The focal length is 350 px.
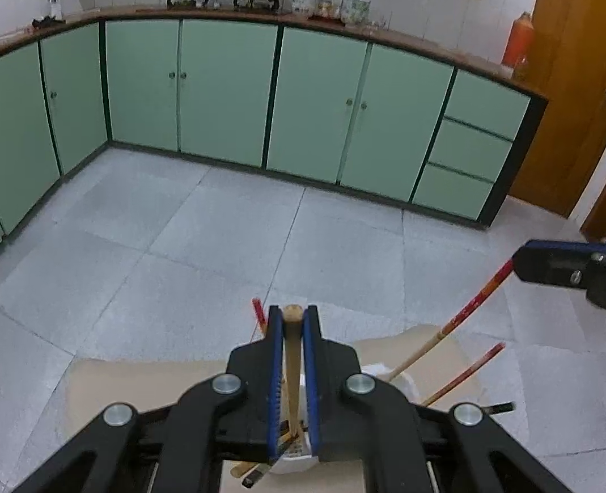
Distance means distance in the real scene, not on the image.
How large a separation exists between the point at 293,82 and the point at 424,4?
91.2cm

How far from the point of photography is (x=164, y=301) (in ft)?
3.563

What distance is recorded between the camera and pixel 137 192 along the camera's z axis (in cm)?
149.0

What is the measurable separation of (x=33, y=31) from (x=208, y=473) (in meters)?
1.725

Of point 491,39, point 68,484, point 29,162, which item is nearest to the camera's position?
point 68,484

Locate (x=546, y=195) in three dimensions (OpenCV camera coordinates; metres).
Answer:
(1.720, -0.339, 2.007)

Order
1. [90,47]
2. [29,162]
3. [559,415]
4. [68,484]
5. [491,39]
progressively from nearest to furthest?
[68,484]
[559,415]
[29,162]
[90,47]
[491,39]

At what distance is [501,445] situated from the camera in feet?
0.200

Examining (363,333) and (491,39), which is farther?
(491,39)

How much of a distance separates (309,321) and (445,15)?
2.003 metres

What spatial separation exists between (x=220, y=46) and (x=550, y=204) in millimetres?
2345

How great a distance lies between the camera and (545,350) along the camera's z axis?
1145mm

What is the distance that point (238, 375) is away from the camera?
91mm

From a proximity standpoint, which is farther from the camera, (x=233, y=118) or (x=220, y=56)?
(x=233, y=118)

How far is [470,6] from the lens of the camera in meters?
1.392

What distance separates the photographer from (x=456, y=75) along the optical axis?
1212 millimetres

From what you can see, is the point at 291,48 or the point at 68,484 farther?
the point at 291,48

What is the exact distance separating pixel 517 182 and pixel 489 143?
882 mm

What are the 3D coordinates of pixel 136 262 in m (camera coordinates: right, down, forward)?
(-0.614, 0.065, 1.186)

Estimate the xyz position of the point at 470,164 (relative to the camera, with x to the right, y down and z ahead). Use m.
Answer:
(0.779, -0.371, 1.457)

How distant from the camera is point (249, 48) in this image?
129.9cm

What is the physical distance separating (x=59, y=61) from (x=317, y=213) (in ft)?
4.600

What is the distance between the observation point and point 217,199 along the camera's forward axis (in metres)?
1.537
